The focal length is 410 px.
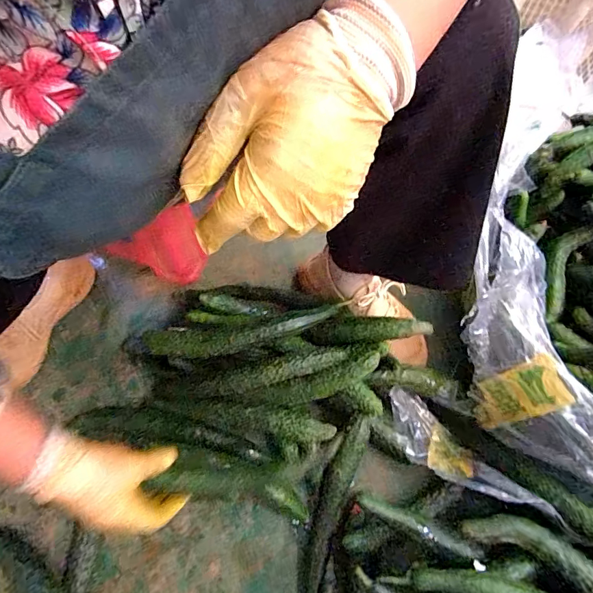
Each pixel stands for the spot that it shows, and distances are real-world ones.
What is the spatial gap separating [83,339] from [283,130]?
1.950ft

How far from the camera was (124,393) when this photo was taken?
624 mm

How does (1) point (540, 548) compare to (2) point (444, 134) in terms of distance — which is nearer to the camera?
(2) point (444, 134)

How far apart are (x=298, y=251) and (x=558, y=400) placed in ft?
1.383

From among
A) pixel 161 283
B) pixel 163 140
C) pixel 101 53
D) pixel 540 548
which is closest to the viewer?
pixel 101 53

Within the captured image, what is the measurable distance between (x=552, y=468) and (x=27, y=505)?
691mm

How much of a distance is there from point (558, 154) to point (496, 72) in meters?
0.340

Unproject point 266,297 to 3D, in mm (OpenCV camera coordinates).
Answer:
(-47, 2, 649)

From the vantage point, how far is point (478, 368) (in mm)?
522

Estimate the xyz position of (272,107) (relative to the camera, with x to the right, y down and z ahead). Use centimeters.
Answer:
(-1.1, -8.9, 19.2)

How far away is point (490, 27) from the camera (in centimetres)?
27.6

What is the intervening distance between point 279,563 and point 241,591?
58 mm

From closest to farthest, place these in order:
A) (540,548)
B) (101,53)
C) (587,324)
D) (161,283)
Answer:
(101,53)
(540,548)
(587,324)
(161,283)

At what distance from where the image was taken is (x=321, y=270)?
0.639 meters

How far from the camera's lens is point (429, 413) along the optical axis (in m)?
0.604

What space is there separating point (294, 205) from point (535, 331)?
39.7cm

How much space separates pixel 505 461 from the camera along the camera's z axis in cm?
53.0

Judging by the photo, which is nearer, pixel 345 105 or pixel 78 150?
pixel 78 150

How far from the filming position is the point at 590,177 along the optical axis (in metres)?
0.512

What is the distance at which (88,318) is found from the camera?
675mm

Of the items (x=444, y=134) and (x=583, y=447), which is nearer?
(x=444, y=134)

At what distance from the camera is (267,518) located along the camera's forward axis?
57.2cm

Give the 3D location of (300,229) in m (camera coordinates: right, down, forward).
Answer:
(0.002, -0.040, 0.243)
